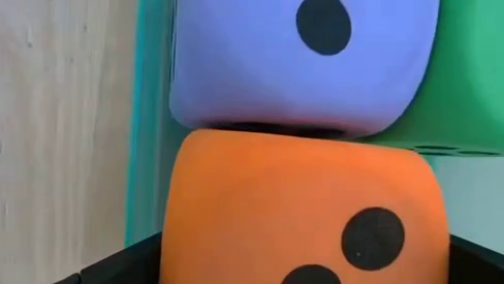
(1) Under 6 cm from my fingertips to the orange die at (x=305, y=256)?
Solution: Yes.
